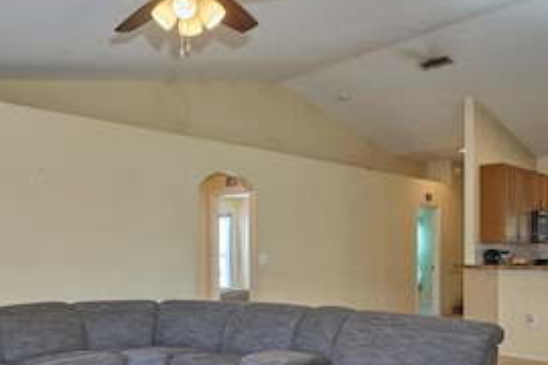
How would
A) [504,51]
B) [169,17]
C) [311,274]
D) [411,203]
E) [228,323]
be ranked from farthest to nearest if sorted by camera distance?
[411,203]
[311,274]
[504,51]
[228,323]
[169,17]

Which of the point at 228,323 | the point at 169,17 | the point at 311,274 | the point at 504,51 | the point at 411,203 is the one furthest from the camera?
the point at 411,203

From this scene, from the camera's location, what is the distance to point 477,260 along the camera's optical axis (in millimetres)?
7436

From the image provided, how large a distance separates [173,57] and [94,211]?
5.28ft

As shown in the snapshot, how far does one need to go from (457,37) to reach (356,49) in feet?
3.32

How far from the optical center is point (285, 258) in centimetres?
723

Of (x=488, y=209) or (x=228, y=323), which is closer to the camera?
(x=228, y=323)

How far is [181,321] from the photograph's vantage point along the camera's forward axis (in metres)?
4.68

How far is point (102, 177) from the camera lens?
538cm

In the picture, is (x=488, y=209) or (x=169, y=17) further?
(x=488, y=209)

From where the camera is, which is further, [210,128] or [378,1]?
[210,128]

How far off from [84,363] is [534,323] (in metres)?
5.19

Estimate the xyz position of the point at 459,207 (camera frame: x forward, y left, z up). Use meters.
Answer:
(10.96, -3.26, -0.52)

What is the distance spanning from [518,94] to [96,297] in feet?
17.5

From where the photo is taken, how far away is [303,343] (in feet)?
13.3

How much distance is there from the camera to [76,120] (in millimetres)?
5222

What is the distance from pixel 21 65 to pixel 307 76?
3.72 meters

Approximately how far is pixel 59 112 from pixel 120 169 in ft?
2.58

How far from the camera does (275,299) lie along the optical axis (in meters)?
7.04

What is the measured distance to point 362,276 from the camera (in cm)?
849

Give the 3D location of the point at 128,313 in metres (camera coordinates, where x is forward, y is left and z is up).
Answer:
(4.65, 1.24, -1.12)

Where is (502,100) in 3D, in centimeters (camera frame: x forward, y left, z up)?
(747, -265, 93)

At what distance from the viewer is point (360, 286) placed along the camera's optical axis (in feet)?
27.7
